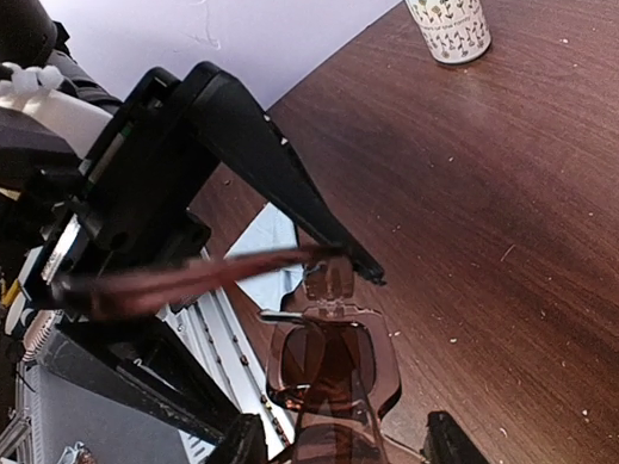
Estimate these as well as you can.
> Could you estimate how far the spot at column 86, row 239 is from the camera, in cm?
Approximately 13.0 cm.
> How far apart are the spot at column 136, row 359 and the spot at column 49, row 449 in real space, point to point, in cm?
Best guess: 58.1 cm.
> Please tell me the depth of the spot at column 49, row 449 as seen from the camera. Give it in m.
Maybe 0.502 m.
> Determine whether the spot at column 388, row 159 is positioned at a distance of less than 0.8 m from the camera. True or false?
True.
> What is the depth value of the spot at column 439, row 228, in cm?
37.0 cm.
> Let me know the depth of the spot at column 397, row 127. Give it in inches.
I'd say 18.8 in.
